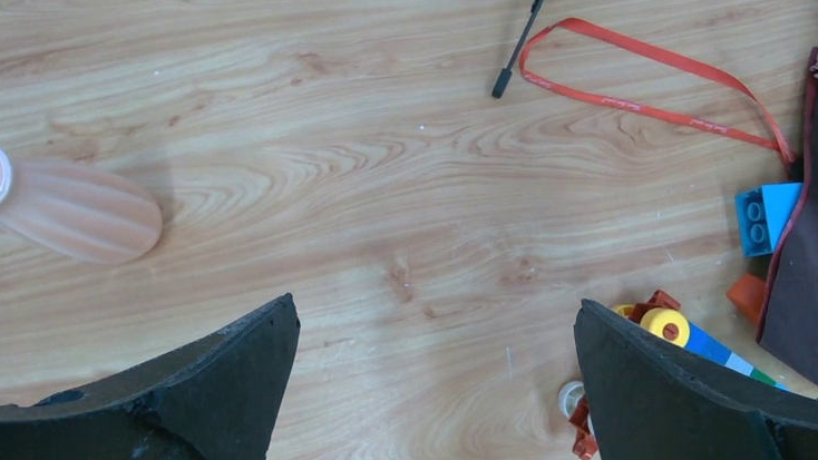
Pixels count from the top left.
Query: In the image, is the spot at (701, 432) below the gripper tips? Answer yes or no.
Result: Yes
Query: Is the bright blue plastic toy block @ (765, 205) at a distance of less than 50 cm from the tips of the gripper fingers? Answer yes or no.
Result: Yes
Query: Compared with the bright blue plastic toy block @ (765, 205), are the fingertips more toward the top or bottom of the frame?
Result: Bottom
